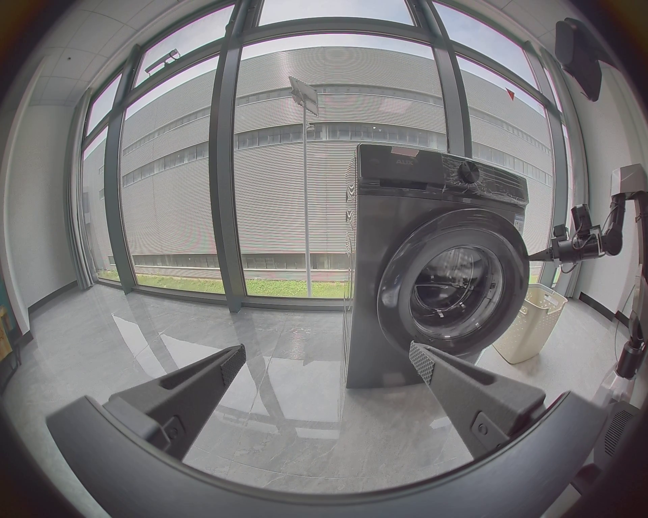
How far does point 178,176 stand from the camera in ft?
3.281

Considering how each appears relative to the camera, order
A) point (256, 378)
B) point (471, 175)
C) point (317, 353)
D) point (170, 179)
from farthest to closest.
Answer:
point (170, 179), point (317, 353), point (256, 378), point (471, 175)

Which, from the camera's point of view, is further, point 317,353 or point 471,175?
point 317,353

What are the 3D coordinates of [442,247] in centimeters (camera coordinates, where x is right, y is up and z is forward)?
(32.2, 3.2, 41.4)

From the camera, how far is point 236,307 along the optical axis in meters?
1.114

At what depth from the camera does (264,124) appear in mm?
903

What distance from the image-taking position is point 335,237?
3.545 ft

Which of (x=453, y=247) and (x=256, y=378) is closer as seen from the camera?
(x=453, y=247)

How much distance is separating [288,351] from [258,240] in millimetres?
710

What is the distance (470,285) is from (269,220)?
1077 mm

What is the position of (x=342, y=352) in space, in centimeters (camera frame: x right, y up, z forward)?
(9.8, -46.2, 79.8)

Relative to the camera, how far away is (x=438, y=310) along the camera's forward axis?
0.493 meters

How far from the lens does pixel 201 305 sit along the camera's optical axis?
1176 mm

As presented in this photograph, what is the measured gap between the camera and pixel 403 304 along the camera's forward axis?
46.1cm

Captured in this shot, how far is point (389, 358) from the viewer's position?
0.527 metres

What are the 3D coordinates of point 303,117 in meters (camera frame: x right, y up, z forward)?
(-0.113, 0.846, 0.870)

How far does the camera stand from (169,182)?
101.5cm

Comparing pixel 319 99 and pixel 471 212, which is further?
pixel 319 99

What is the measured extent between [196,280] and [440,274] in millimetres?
1589

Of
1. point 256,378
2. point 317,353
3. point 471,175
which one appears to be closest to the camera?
point 471,175

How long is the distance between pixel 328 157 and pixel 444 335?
1.047 m

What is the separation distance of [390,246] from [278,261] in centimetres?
86.6

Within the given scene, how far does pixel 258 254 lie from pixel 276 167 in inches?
22.81
